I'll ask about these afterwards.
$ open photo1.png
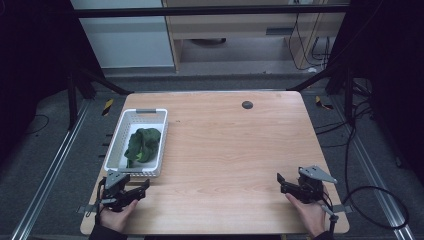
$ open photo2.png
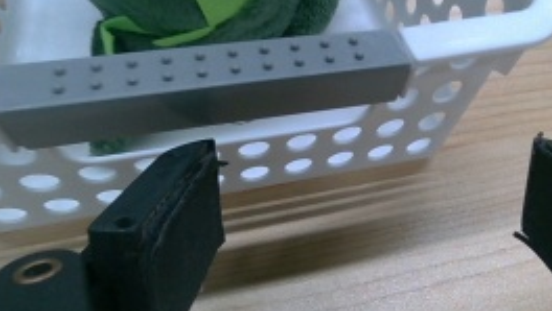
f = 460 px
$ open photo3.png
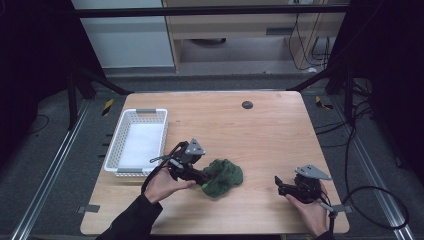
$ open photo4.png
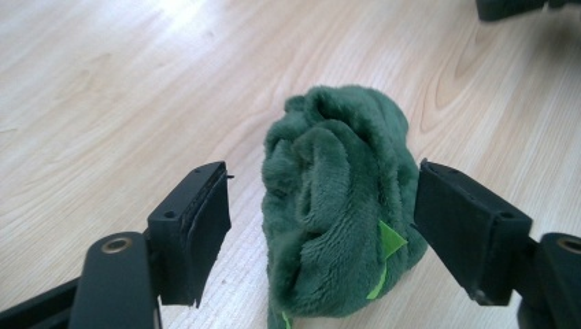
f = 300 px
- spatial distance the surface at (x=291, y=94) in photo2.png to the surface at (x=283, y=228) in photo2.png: 69 millimetres
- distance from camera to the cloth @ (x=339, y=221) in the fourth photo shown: 132 millimetres
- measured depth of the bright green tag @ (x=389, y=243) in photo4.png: 142 millimetres
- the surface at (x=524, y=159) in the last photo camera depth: 227 millimetres
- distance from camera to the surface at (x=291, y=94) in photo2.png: 95 millimetres
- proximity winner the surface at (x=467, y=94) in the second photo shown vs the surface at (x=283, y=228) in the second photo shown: The surface at (x=467, y=94) in the second photo shown
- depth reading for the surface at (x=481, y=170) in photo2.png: 165 millimetres
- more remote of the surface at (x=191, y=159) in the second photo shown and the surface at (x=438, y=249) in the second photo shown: The surface at (x=438, y=249) in the second photo shown
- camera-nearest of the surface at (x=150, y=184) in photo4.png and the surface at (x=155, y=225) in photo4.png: The surface at (x=155, y=225) in photo4.png
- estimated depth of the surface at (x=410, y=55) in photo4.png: 269 millimetres
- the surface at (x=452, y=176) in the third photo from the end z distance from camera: 164 millimetres
